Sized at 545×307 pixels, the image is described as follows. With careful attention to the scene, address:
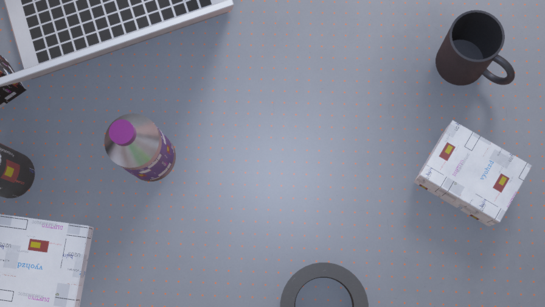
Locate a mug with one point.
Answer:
(474, 44)

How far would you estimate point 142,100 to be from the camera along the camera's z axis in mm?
1021

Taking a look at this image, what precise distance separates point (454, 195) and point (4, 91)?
2.059 feet

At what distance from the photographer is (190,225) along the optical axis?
0.983m

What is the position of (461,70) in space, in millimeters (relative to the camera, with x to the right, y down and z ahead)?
(249, -109, 938)

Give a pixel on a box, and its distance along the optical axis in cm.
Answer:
(472, 174), 91.4 cm

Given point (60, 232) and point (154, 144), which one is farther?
point (60, 232)

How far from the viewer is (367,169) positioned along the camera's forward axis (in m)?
0.985

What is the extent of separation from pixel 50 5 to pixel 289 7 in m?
0.349

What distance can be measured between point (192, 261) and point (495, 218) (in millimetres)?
402

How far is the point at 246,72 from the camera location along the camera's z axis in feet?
3.349

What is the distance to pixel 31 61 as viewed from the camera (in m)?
1.029

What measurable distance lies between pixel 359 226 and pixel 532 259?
0.232 meters

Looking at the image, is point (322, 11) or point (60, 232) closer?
point (60, 232)

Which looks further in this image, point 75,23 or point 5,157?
point 75,23

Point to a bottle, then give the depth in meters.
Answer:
[140,147], 0.871 meters

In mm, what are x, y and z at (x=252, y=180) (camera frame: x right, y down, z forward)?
(-28, 38, 990)

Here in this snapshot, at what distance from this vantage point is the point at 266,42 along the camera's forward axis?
102.8 cm

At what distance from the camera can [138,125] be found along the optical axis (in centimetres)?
87.4

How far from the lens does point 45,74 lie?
1034 millimetres
